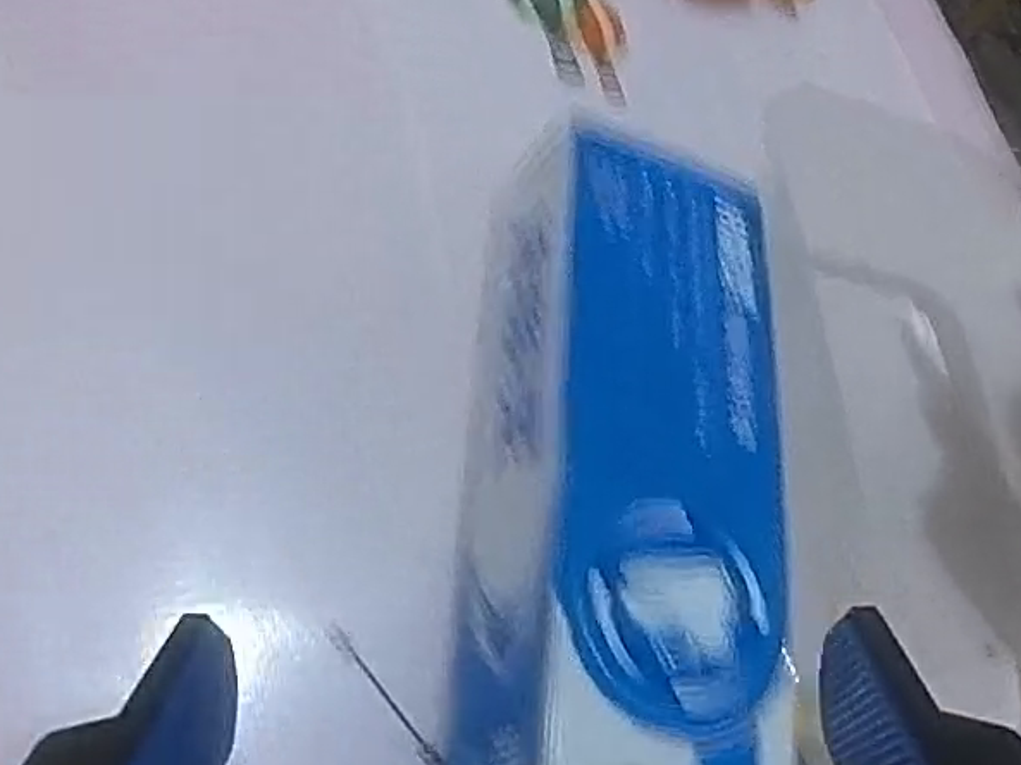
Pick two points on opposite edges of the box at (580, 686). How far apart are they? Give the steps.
Actual size ≈ 5.3 cm
Opposite edges: (453, 682), (790, 695)
Apparent size = √((790 - 453)² + (695 - 682)²) = 337 px
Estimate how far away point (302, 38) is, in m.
0.218
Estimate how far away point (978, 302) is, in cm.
28.2
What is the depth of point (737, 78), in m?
0.279
